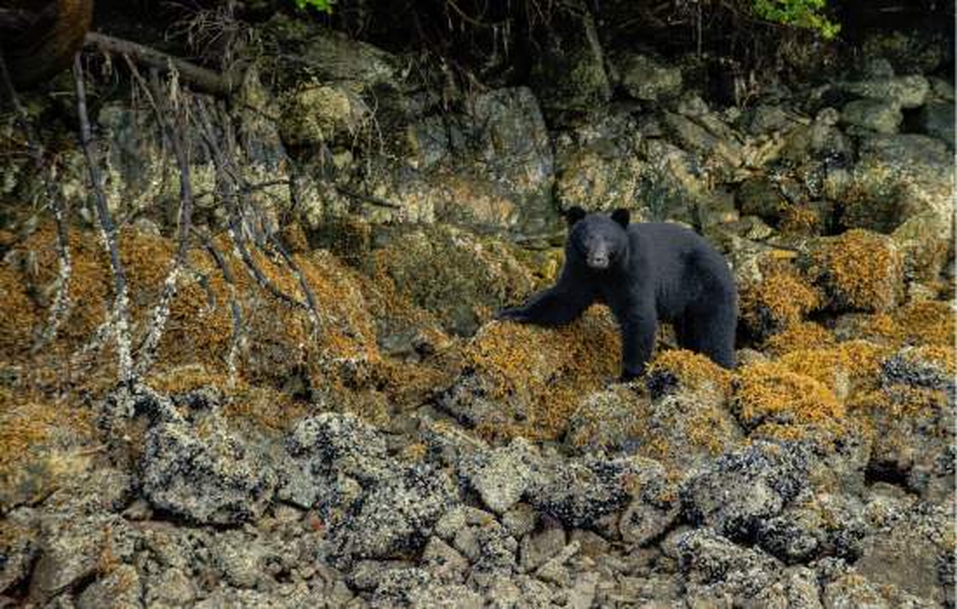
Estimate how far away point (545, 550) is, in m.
8.422
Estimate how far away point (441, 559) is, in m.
8.055
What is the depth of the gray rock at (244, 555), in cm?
784.8
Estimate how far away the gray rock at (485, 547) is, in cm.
822.7
